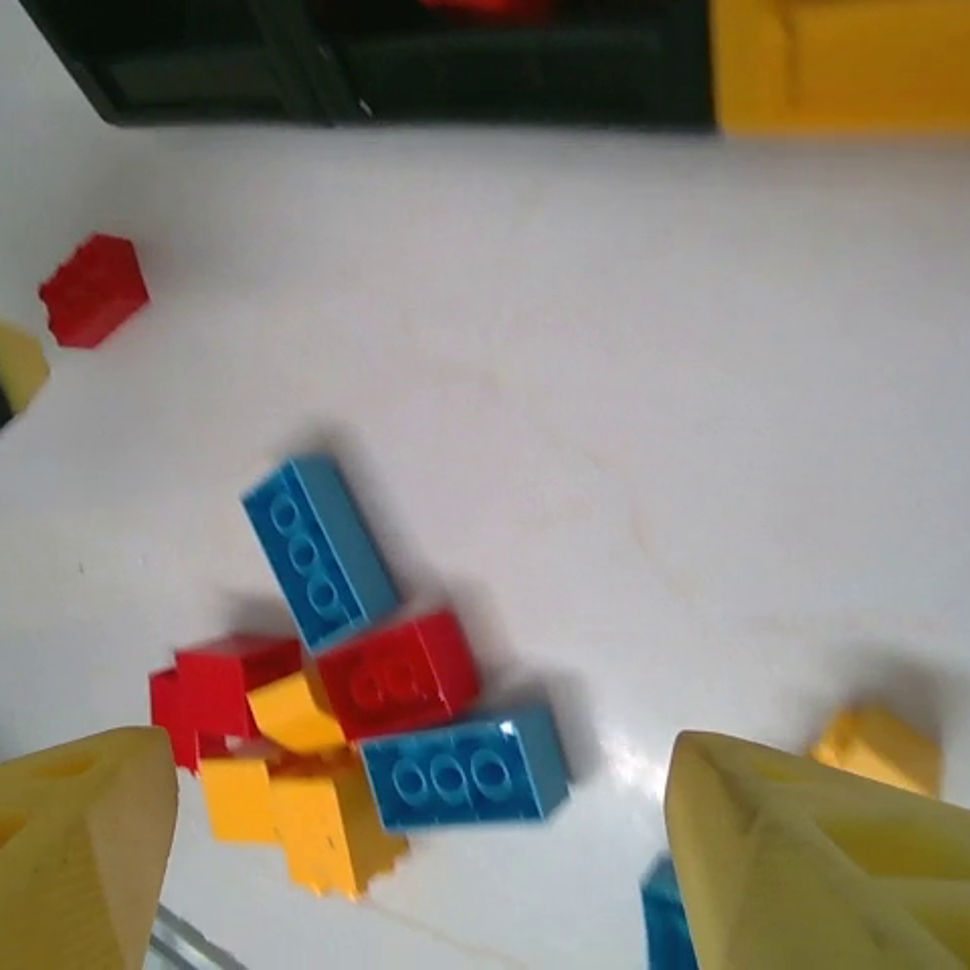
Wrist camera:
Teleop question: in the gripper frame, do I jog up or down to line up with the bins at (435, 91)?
up

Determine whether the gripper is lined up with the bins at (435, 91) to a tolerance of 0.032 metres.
No

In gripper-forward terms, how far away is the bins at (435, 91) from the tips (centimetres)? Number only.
18.0

